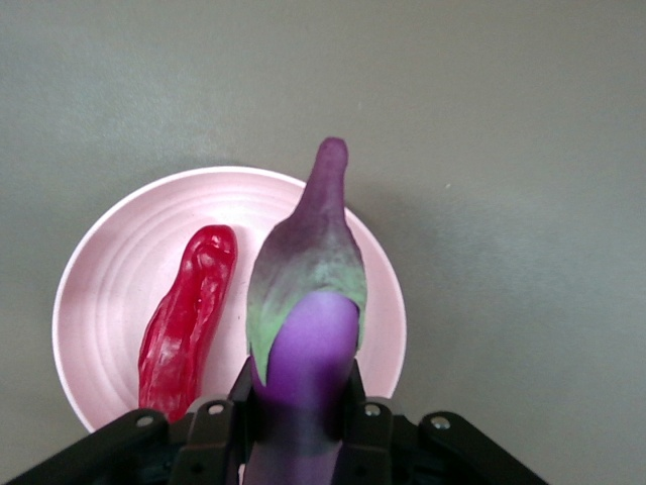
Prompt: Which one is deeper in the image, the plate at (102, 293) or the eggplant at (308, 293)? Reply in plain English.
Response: Out of the eggplant at (308, 293) and the plate at (102, 293), the one further from the camera is the plate.

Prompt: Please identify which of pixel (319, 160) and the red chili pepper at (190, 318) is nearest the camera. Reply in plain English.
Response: Looking at pixel (319, 160) and the red chili pepper at (190, 318), the camera sits closer to pixel (319, 160).

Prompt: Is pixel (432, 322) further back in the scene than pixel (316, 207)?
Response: yes

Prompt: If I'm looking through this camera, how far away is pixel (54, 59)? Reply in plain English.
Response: From where the picture was taken, pixel (54, 59) is about 21.4 centimeters away.

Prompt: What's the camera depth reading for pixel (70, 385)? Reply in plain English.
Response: The distance from the camera to pixel (70, 385) is 21.8 centimeters.

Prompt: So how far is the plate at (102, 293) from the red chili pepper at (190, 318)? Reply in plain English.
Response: The red chili pepper at (190, 318) lies at a distance from the plate at (102, 293) of about 6.2 centimeters.

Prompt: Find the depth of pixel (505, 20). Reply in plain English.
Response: The distance between the camera and pixel (505, 20) comes out to 23.5 centimeters.

